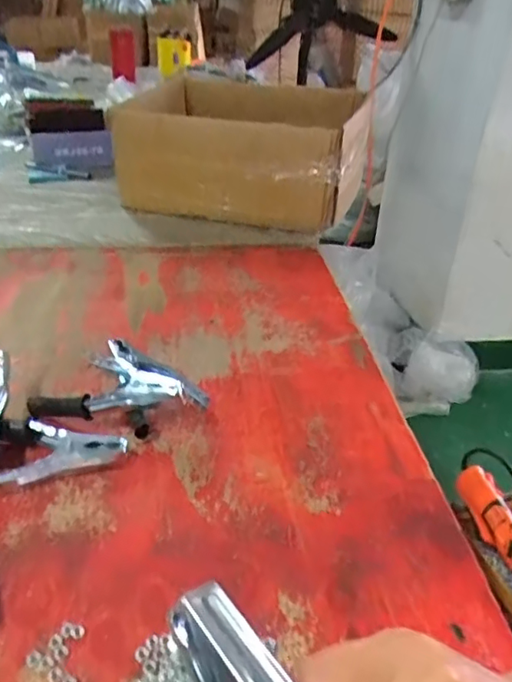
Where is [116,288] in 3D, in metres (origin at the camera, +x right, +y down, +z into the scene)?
(-0.185, -0.069, 0.741)

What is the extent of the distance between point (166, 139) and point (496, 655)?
2.768 feet

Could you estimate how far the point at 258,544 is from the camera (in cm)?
42.0

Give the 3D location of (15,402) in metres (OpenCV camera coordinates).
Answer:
(-0.233, 0.059, 0.541)

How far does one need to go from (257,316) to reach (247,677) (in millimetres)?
526

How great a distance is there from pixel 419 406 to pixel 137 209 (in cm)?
122.2

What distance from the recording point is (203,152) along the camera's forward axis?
924 mm

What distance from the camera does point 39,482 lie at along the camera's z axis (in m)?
0.455

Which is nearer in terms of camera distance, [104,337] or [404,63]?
[104,337]

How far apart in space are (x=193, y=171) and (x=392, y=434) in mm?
613

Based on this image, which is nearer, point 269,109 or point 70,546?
point 70,546

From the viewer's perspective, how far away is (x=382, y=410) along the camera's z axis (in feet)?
1.828

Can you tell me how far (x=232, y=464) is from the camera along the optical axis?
1.583ft

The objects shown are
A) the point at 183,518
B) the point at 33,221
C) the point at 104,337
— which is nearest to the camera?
the point at 183,518

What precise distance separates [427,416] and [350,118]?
107.1 cm

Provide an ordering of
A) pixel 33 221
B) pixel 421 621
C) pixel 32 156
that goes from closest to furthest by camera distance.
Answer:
pixel 421 621
pixel 33 221
pixel 32 156

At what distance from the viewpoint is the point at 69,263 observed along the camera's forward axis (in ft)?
2.581

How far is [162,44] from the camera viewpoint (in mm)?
2062

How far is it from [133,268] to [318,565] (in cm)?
51.4

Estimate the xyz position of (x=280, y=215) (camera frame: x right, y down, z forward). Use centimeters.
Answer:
(4.1, -21.1, 93.8)

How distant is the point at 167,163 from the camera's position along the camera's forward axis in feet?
3.159

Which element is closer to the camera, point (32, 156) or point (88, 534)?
point (88, 534)

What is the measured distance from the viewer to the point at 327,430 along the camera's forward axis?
52.4 cm
